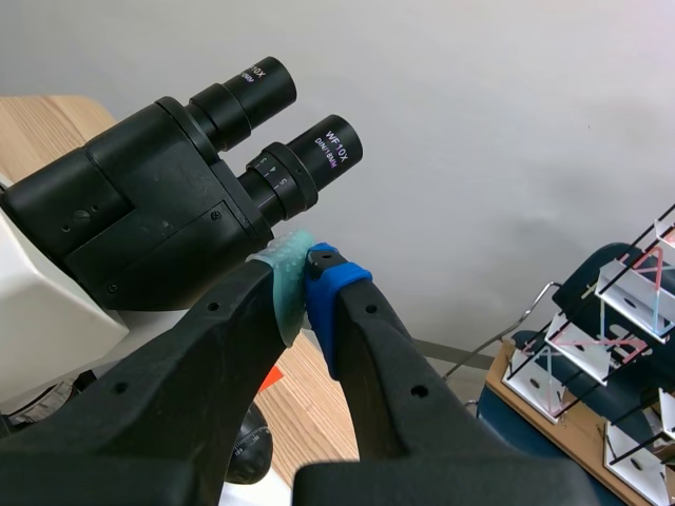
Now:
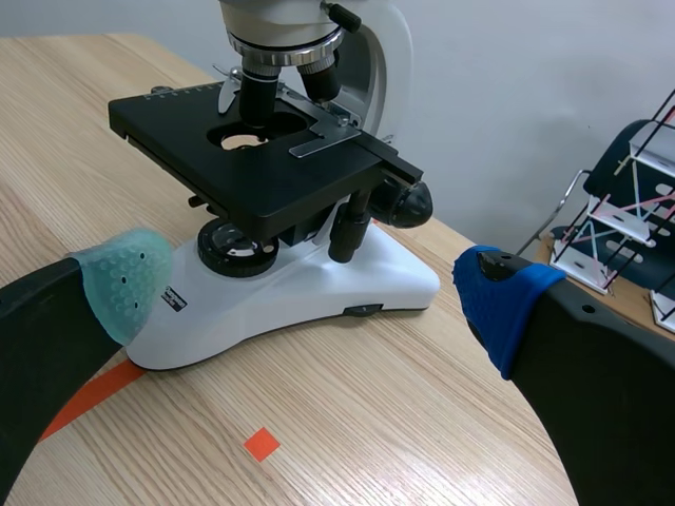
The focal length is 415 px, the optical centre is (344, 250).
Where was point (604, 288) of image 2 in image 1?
[556, 416]
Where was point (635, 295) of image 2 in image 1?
[589, 426]
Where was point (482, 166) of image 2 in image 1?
[454, 254]
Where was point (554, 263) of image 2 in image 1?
[507, 379]
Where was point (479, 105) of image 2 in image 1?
[456, 198]
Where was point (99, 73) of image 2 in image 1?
[16, 151]
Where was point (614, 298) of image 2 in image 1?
[564, 428]
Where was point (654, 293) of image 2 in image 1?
[609, 425]
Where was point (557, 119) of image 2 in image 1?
[536, 222]
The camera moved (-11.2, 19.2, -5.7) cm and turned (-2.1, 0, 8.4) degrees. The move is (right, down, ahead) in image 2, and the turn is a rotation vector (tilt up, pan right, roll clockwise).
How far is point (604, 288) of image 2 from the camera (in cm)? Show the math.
Same point in image 1: (556, 416)
Lens distortion: small
Without the rotation = (556, 416) rotated by (2.1, 0, -8.4) degrees = (574, 367)
Parallax in y = 367 - 288 = 79 px
Pixels from centre = 367 - 250 = 117 px
Depth = (focal length * move down - pixels from centre * move ahead) / parallax = (415 * 19.2 - 117 * (-5.7)) / 79 = (7968 - (-666.9)) / 79 = 8634.9 / 79 = 109.3 cm
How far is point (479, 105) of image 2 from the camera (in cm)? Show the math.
Same point in image 1: (456, 198)
Lens distortion: small
Without the rotation = (456, 198) rotated by (2.1, 0, -8.4) degrees = (447, 167)
Parallax in y = 167 - 105 = 62 px
Pixels from centre = 167 - 250 = -83 px
Depth = (focal length * move down - pixels from centre * move ahead) / parallax = (415 * 19.2 - (-83) * (-5.7)) / 62 = (7968 - 473.1) / 62 = 7494.9 / 62 = 120.9 cm
